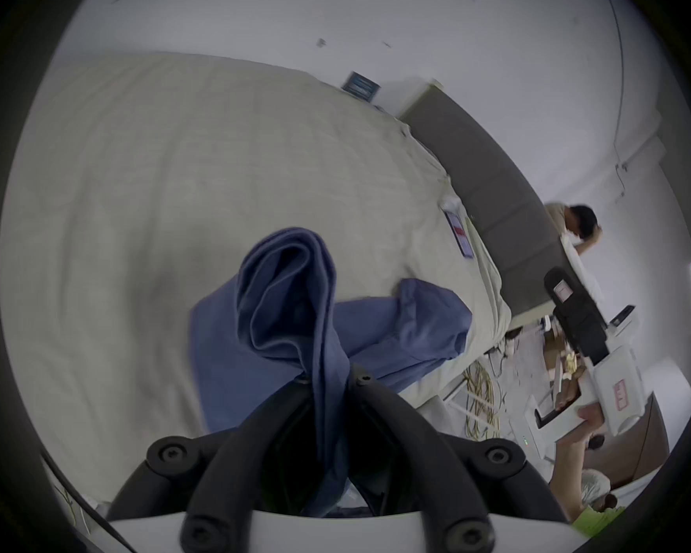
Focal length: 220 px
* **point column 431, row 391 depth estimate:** 0.346 meters
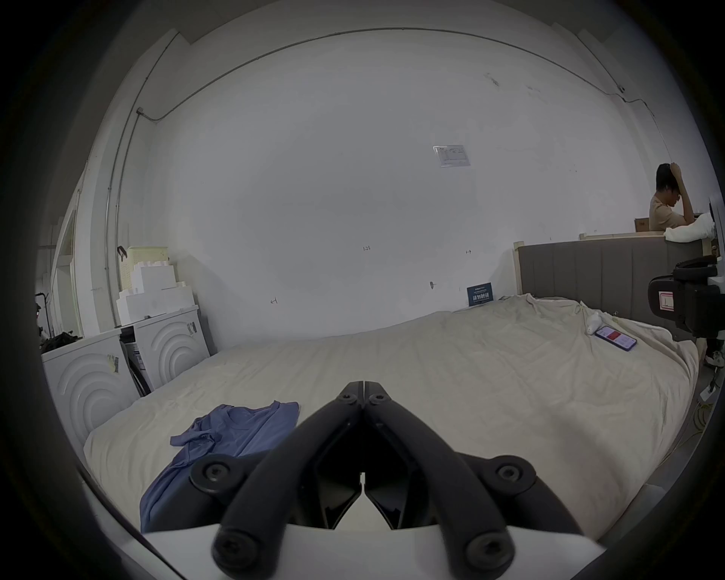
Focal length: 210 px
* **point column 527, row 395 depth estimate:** 0.362 meters
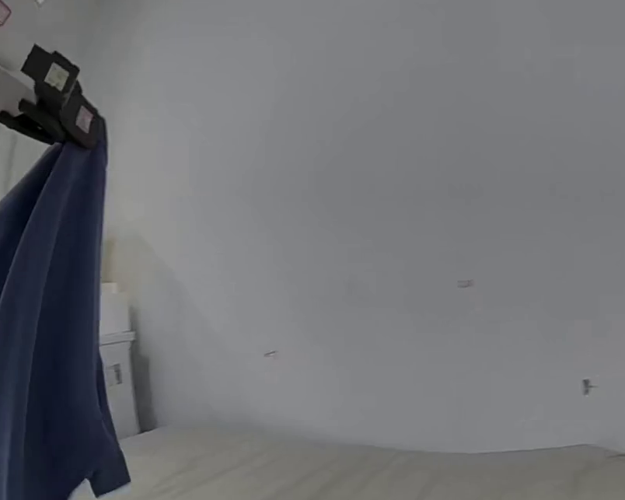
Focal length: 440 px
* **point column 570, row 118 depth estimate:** 1.083 meters
